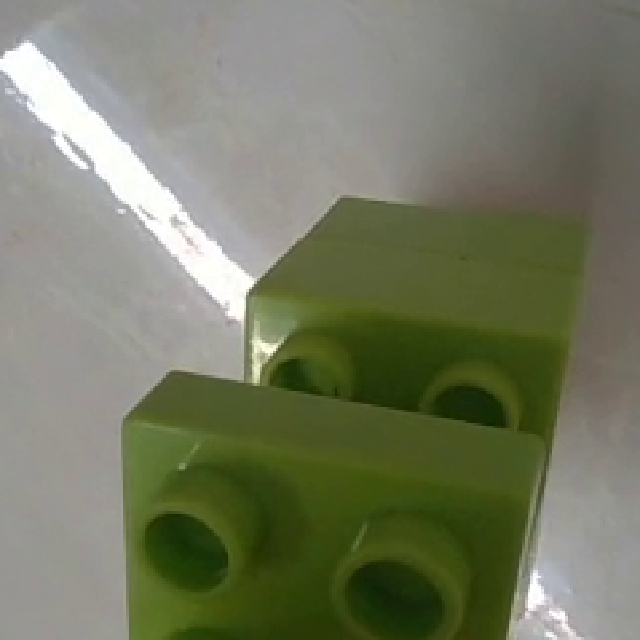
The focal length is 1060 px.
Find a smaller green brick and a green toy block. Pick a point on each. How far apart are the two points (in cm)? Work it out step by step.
Smaller green brick: at (520, 239), depth ≈ 12.9 cm
Green toy block: at (325, 547), depth ≈ 8.3 cm
Difference in the image plane ≈ 4.3 cm
Depth difference = 12.9 - 8.3 = 4.6 cm
Straight-line distance = √(difference in the image plane² + depth difference²) = √(4.3² + 4.6²) = 6.3 cm
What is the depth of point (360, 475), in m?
0.080
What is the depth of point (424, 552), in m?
0.077
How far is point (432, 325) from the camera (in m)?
0.101
